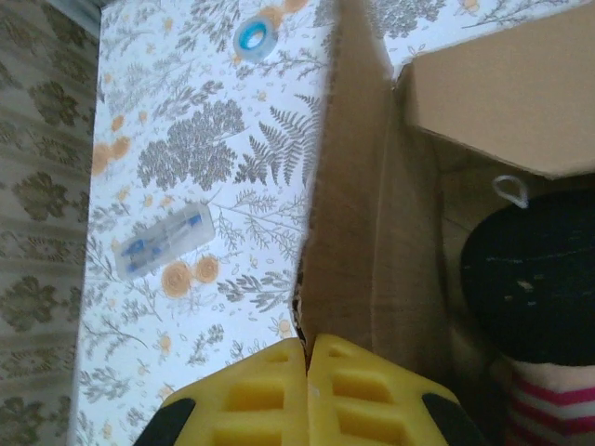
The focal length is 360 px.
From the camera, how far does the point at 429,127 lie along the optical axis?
0.153m

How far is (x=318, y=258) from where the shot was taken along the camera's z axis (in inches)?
3.95

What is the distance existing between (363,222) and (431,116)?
0.196 ft

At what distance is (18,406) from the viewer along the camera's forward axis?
0.426m

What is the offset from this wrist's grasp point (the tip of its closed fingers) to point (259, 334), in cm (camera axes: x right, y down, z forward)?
(-4.0, 6.9, 24.2)

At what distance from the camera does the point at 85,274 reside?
44.8cm

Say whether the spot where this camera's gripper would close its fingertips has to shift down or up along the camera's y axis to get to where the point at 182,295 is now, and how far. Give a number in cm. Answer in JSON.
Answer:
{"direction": "down", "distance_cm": 4.2}

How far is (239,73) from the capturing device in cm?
41.2

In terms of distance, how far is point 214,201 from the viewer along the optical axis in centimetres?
38.9

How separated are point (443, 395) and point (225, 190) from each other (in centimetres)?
34.6

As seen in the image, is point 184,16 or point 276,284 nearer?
point 276,284

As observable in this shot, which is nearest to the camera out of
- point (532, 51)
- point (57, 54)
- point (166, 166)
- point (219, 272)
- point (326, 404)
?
point (326, 404)

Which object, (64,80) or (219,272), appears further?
(64,80)

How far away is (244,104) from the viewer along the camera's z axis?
0.400 metres

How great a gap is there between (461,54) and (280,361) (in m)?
0.142

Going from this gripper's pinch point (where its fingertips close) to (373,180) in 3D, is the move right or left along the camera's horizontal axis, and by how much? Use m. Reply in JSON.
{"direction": "right", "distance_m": 0.026}

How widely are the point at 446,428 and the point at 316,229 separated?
0.058 m

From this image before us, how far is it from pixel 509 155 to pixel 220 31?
1.340ft

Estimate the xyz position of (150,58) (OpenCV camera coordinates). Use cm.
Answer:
(-20.3, -22.3, 48.3)

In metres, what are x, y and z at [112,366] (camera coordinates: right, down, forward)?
(-0.209, 0.159, 0.399)

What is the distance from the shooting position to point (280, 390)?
0.070 m

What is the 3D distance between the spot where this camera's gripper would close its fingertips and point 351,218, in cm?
4.9

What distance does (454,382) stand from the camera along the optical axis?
25.3 cm

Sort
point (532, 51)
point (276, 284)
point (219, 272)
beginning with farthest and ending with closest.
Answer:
point (219, 272), point (276, 284), point (532, 51)

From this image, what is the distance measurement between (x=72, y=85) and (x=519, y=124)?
24.76 inches

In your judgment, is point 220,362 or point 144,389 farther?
point 144,389

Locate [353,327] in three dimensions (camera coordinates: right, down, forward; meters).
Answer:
(0.017, 0.033, 0.117)
